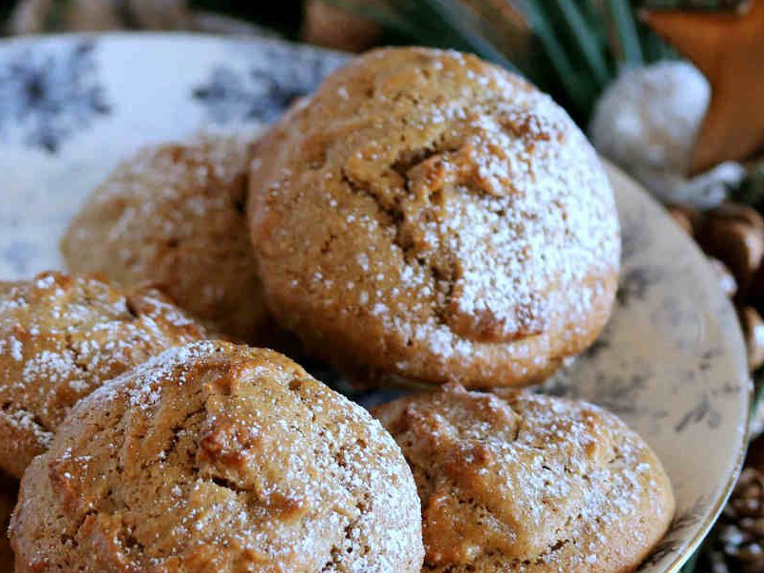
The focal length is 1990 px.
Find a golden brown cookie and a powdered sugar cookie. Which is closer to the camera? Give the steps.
Golden brown cookie: pixel (220, 538), depth: about 28.4 cm
Powdered sugar cookie: pixel (435, 221), depth: about 32.8 cm
Compare the depths: 28.4 < 32.8
Closer to the camera: golden brown cookie
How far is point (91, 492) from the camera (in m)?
0.29
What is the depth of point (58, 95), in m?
0.42
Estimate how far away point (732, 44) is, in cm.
38.5
